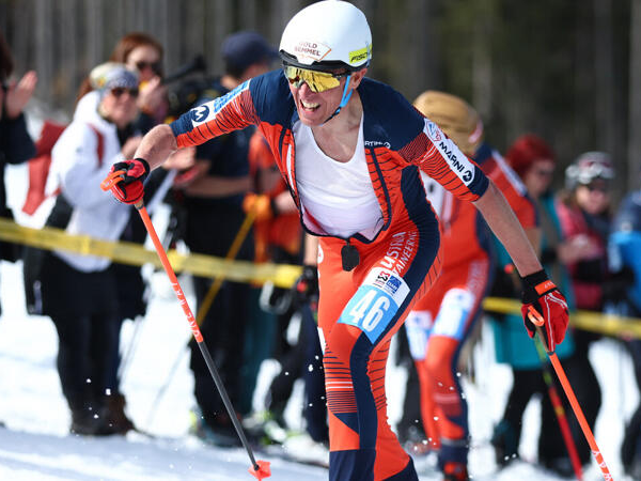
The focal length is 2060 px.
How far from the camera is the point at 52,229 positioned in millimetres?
11490

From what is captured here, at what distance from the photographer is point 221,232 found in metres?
13.3

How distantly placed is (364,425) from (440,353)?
352 centimetres

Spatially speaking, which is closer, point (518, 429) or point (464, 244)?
point (464, 244)

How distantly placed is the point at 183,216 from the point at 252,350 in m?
1.06

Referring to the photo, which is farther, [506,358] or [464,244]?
[506,358]

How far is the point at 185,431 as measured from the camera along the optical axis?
13.7m

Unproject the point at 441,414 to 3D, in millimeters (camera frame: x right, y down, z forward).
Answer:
(642, 919, 10891)

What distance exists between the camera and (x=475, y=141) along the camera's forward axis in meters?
11.6

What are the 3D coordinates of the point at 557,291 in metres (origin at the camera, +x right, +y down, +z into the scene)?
(0.92, 0.20, 7.95)

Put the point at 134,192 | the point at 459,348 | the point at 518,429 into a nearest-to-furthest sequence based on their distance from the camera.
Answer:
the point at 134,192 → the point at 459,348 → the point at 518,429

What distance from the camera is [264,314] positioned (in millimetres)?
13928

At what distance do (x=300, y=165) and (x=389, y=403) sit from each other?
980 cm

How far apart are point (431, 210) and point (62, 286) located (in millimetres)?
3335

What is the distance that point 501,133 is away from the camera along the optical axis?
70111 millimetres

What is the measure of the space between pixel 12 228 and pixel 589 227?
6145mm

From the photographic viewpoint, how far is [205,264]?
43.4 feet

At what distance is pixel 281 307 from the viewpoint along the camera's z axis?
14106mm

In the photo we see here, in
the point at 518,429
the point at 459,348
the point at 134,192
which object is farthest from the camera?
the point at 518,429

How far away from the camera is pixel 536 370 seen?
14301mm

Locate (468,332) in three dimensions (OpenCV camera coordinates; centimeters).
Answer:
(81, 51, 1126)

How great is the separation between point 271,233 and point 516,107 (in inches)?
2361
